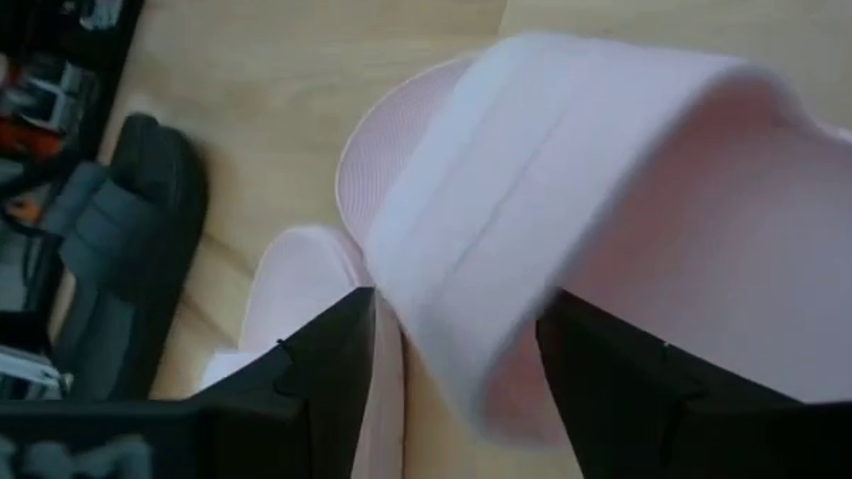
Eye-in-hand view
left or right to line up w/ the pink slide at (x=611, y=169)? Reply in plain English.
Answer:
With the gripper as reference, the pink slide at (x=611, y=169) sits to the right.
